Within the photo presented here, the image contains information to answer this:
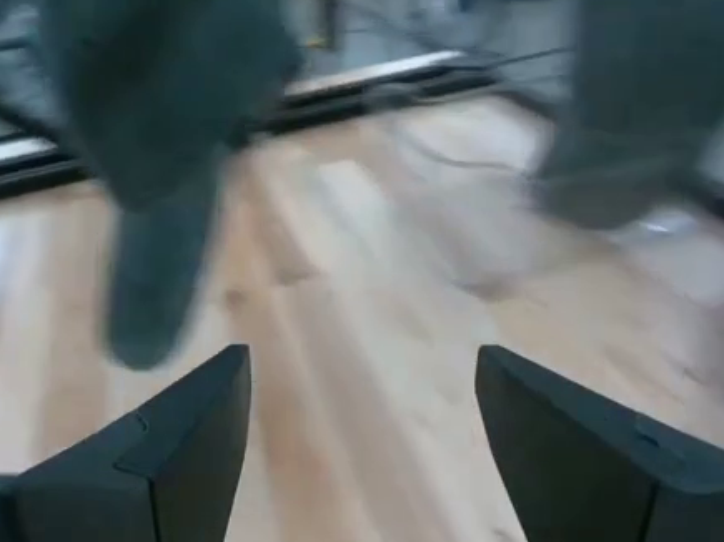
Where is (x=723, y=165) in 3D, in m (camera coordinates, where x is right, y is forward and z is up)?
(0.259, 0.411, 0.076)

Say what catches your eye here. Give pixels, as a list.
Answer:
- hanging hat (170, 118)

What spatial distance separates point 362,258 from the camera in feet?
1.481

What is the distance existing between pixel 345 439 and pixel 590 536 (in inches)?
9.89

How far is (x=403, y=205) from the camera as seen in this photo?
1.689ft

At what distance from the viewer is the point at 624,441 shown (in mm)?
69

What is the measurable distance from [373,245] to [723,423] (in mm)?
265

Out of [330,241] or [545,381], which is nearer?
[545,381]

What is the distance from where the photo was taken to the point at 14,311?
42.1cm

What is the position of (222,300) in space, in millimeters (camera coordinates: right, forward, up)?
(-110, 418, -23)

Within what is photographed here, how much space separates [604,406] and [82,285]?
45.6 cm

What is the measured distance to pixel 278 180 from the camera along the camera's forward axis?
22.43 inches

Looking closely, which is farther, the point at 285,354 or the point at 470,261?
the point at 470,261

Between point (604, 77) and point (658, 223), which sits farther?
point (658, 223)

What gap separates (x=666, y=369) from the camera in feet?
1.127

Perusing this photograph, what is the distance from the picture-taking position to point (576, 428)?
0.075m

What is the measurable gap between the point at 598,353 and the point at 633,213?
0.133 m

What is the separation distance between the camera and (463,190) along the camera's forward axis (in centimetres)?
52.6
